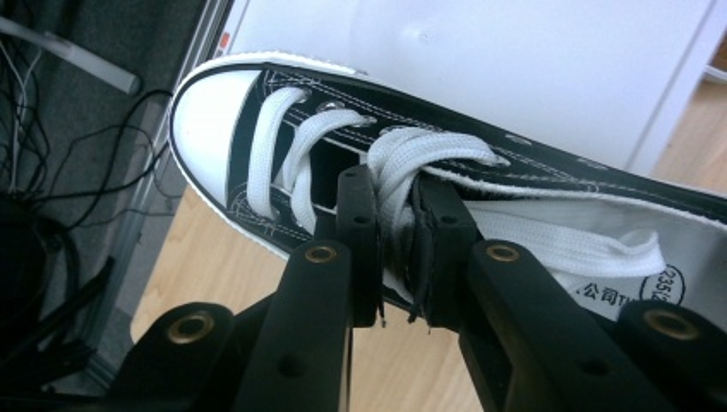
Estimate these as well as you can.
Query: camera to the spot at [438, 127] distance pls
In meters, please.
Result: Roughly 0.135 m
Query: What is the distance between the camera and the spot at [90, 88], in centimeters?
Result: Roughly 140.4 cm
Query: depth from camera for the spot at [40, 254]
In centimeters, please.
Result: Roughly 137.0 cm
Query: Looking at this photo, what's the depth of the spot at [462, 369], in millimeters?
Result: Roughly 363 mm
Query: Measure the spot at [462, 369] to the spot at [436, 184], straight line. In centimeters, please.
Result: Roughly 31.5 cm
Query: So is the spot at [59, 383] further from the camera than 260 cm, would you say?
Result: No
